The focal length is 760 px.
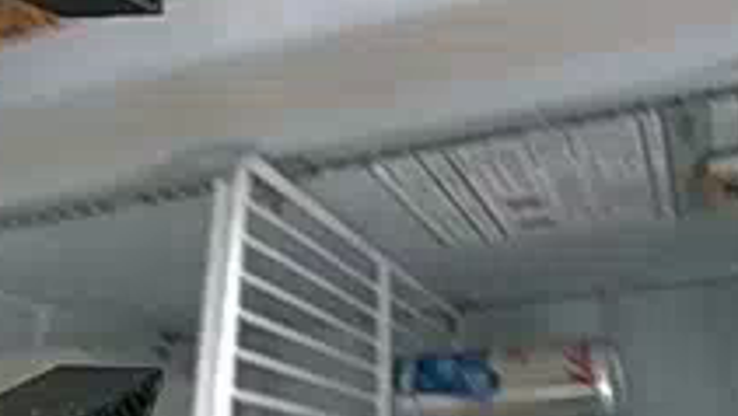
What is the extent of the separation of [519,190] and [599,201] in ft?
0.163

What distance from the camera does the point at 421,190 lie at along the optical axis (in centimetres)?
40.4

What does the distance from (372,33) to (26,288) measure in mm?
404

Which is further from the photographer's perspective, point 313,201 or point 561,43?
point 313,201

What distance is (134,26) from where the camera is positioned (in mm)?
326

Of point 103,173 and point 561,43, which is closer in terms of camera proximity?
point 561,43

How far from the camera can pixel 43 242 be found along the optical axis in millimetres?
485

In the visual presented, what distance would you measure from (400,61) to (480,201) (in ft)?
0.478

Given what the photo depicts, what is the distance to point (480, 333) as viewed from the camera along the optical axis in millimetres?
617

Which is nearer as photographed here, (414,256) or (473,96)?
(473,96)

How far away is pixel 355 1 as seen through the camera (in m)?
0.279

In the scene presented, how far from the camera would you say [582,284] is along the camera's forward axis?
0.559 m

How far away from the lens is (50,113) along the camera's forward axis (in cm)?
33.8

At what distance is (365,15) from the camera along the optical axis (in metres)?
0.275

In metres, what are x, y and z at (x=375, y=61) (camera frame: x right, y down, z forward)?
(0.003, -0.057, 0.292)

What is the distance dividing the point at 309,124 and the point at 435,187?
9.2 cm

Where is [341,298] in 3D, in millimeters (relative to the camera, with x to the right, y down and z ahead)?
(-15, 51, 435)

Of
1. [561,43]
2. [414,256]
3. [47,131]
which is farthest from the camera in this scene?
[414,256]

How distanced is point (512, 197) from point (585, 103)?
10.6 centimetres

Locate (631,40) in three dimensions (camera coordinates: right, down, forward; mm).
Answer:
(97, -62, 274)

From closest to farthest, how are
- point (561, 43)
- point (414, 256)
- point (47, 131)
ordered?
point (561, 43) < point (47, 131) < point (414, 256)

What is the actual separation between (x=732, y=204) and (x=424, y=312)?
0.228m

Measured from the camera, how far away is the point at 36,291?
578mm
